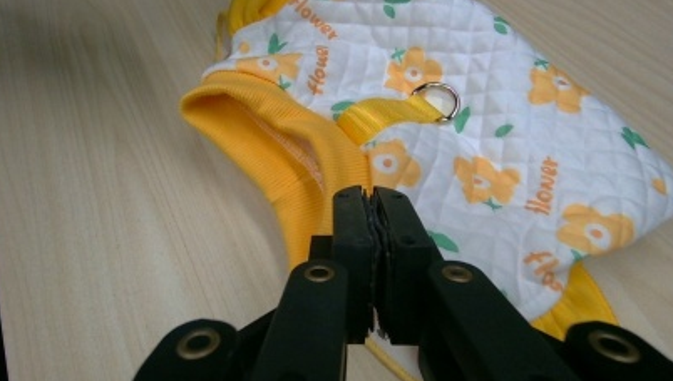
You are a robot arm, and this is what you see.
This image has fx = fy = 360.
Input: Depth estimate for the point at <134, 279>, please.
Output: 6.3 inches.
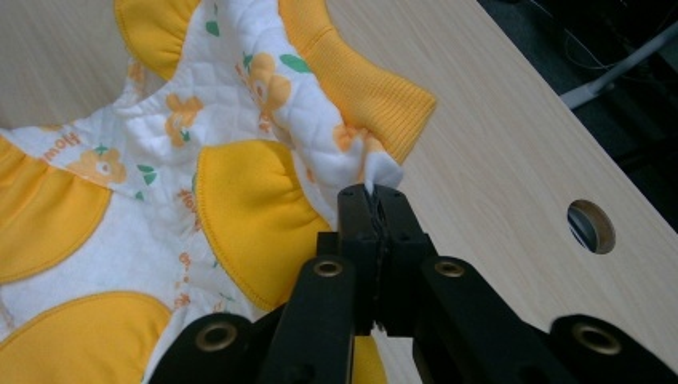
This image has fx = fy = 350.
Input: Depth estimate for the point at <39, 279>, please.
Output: 7.3 inches.
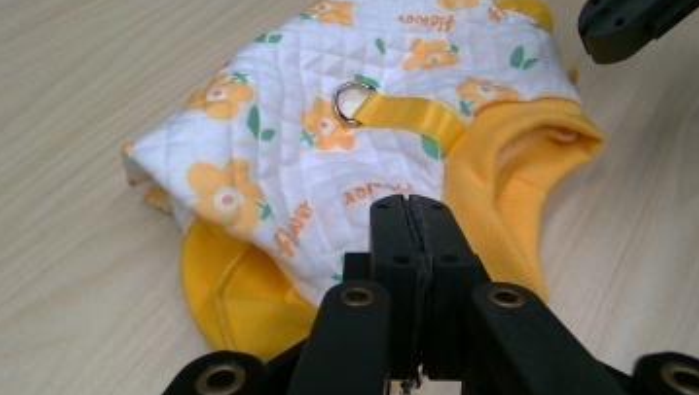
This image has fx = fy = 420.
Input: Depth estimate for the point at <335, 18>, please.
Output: 8.3 inches.
